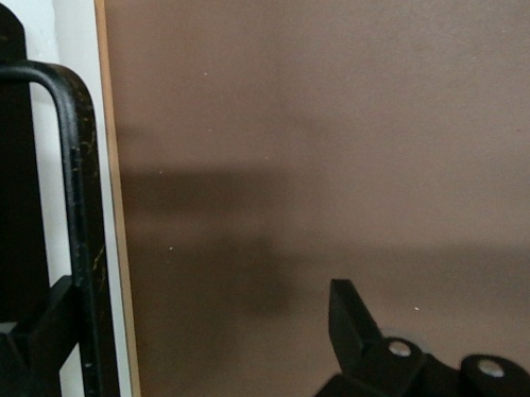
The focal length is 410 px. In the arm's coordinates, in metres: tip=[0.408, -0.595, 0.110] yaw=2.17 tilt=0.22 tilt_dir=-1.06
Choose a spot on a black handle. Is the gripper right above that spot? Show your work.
Black handle: pixel (81, 195)
Spot straight below the gripper: (258, 225)
Offset right in the image ≈ -0.030 m
Offset up in the image ≈ 0.051 m
Image right, in the arm's axes = (cos(yaw), sin(yaw)) = (cos(2.17), sin(2.17)) = (-0.564, 0.826)
Image up, in the arm's axes = (-sin(yaw), cos(yaw)) = (-0.826, -0.564)
Move = offset right × image right + offset up × image up = -0.030 × (-0.564, 0.826) + 0.051 × (-0.826, -0.564) = (-0.025, -0.054) m
Goal = tip + move = (0.408, -0.595) + (-0.025, -0.054) = (0.383, -0.649) m
Distance to move = √((-0.025)² + (-0.054)²) = 0.060 m
Lined up (within 0.02 m)? 0.060 ≥ 0.02, so no
